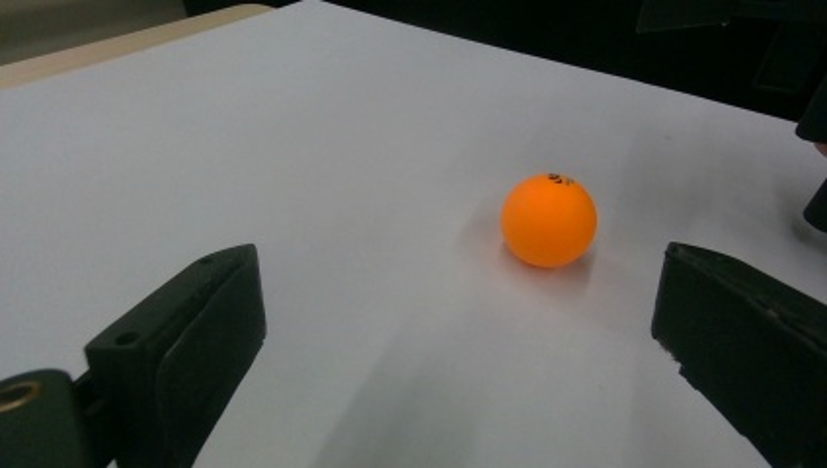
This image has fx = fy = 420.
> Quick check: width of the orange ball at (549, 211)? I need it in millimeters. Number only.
38
